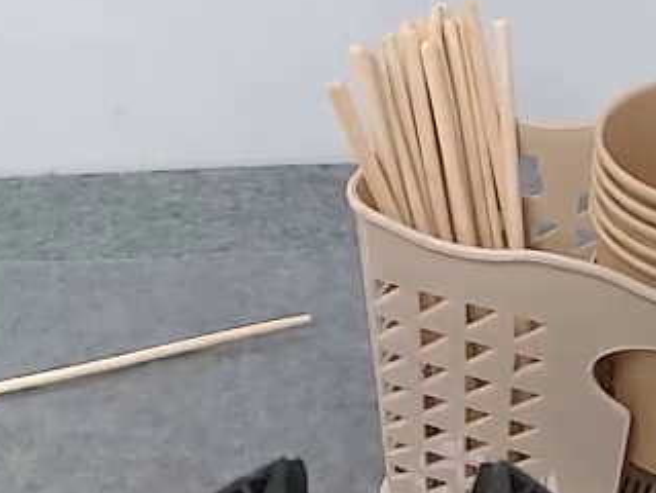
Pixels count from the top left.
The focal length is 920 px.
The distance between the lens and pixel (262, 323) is 18.3 inches.
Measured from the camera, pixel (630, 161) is 10.5 inches away.
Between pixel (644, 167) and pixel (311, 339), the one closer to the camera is pixel (644, 167).
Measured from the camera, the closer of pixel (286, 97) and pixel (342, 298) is pixel (342, 298).
